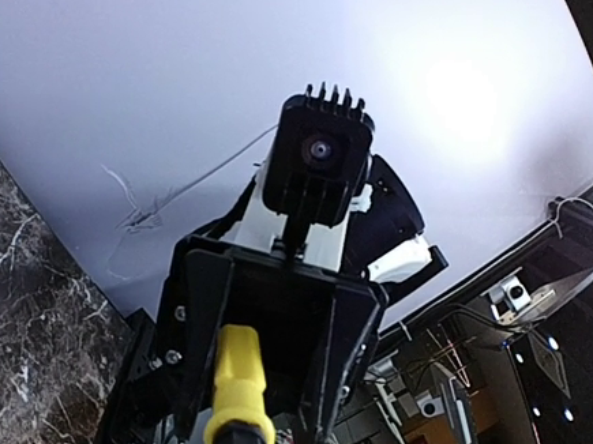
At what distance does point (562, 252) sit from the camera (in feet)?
2.62

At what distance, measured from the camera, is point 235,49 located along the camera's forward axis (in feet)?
2.15

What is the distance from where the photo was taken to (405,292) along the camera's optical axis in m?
0.55

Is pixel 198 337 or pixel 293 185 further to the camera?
pixel 293 185

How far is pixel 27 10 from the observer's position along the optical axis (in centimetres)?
59.1

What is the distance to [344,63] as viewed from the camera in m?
0.68

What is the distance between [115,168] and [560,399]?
5.39 metres

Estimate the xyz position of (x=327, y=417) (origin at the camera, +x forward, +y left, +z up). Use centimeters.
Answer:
(14.0, -1.1, -6.2)

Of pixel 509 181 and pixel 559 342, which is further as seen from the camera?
pixel 559 342

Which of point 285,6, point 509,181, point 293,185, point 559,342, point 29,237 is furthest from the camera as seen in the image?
point 559,342

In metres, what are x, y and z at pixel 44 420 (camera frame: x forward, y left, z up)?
(0.387, 0.246, -0.197)

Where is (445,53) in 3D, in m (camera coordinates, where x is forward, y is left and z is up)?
(0.695, -0.242, 0.267)

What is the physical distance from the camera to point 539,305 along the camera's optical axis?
735 mm

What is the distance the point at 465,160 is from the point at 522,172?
122mm

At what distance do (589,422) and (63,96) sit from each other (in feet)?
17.34

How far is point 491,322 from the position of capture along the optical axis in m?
0.81

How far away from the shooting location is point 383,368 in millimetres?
823

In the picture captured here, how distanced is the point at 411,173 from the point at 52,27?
0.61m

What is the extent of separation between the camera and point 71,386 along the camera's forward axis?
460 mm

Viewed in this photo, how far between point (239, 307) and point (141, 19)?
0.58 meters

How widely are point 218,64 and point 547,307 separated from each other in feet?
2.14

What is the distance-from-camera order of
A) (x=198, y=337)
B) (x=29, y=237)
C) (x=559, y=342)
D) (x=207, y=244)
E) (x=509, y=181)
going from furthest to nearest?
(x=559, y=342) → (x=509, y=181) → (x=29, y=237) → (x=207, y=244) → (x=198, y=337)
